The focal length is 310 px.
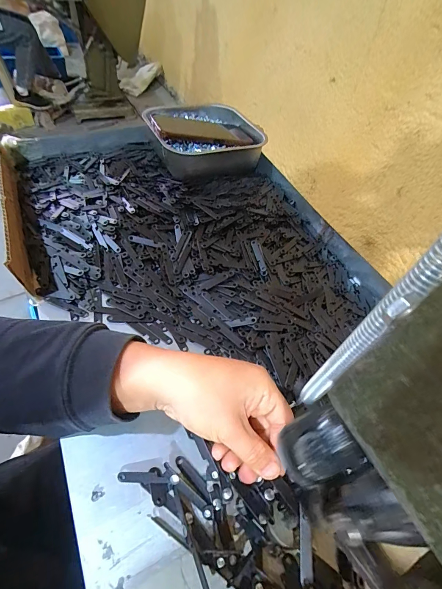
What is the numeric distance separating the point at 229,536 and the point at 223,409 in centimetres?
11.0

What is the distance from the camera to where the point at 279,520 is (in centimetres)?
24.4

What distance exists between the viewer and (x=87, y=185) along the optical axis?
481mm

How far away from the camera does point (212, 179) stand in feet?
1.585

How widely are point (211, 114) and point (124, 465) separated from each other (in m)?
0.588

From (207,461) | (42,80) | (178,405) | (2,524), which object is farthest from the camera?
(42,80)

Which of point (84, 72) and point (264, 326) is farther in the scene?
point (84, 72)

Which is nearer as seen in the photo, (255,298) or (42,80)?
(255,298)

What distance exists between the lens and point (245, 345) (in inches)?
13.62

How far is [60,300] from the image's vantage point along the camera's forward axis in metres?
0.356

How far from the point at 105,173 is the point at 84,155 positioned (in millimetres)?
56

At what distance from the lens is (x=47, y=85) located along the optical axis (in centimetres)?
203.4

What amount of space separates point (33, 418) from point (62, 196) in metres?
0.329

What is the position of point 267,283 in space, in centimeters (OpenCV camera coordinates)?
(5.9, -1.4, 39.1)

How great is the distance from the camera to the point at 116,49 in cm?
224.4

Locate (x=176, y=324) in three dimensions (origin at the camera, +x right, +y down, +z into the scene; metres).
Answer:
(-0.051, 0.035, 0.357)

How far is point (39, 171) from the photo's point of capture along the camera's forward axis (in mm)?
493

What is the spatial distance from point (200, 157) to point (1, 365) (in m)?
0.367

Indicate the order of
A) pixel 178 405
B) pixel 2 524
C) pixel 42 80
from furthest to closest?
1. pixel 42 80
2. pixel 2 524
3. pixel 178 405

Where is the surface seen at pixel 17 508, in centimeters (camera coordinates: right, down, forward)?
(-24.5, 25.8, 37.3)

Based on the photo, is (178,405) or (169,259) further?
(169,259)

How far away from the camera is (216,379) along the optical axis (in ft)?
0.734

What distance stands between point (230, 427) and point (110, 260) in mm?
270
